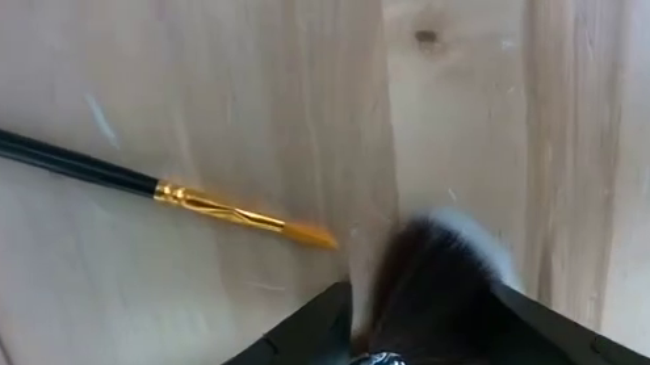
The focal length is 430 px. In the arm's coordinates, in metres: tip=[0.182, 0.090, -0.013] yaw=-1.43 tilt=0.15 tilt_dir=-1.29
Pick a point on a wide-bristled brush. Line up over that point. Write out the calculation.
Wide-bristled brush: at (444, 260)
Where the gripper would land: (423, 305)
Gap right in the picture: about 0.004 m
Gap up in the picture: about 0.013 m
Picture right, in the arm's axes = (cos(yaw), sin(yaw)) = (cos(-1.43), sin(-1.43)) = (0.140, -0.990)
Picture up, in the arm's axes = (-sin(yaw), cos(yaw)) = (0.990, 0.140)
Move = gap right * picture right + gap up * picture up = 0.004 * (0.140, -0.990) + 0.013 * (0.990, 0.140) = (0.013, -0.002) m
Target = tip + move = (0.182, 0.090) + (0.013, -0.002) = (0.195, 0.088) m
Length of the move = sqrt(0.013^2 + (-0.002)^2) = 0.013 m
Lined up before the move (within 0.02 m)? 0.013 < 0.02, so yes
